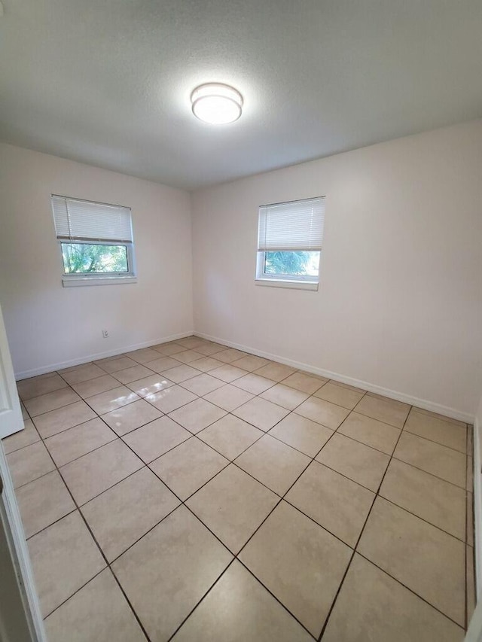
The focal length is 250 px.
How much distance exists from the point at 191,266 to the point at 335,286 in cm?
245

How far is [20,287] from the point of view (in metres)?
2.61

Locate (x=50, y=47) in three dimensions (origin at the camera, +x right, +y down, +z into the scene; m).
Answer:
(-0.99, -1.42, 1.29)

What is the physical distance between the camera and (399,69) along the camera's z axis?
1.39 metres

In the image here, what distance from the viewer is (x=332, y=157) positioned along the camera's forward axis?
2.51 meters

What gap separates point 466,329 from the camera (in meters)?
2.05

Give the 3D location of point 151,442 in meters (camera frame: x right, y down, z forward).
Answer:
(-0.66, 0.90, 1.84)

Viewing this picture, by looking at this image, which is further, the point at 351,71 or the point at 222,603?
the point at 351,71

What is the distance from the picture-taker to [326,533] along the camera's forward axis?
1.26 metres

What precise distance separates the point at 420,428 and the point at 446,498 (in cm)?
67

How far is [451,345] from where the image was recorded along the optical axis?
2.13 metres

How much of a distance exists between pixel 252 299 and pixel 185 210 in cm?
184

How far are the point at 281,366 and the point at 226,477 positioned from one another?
1835 millimetres

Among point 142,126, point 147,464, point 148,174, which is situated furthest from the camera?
point 148,174

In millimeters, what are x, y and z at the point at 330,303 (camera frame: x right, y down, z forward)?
(993, -191, 2756)

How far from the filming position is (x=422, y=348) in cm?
227

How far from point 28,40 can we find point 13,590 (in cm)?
217

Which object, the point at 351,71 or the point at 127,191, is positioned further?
the point at 127,191

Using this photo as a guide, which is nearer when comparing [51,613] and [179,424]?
[51,613]

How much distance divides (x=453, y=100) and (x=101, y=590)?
3.28m

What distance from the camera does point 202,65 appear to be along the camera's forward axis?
1.38 metres

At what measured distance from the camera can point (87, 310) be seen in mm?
3146

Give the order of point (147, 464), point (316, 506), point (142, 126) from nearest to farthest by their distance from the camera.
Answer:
point (316, 506) < point (147, 464) < point (142, 126)
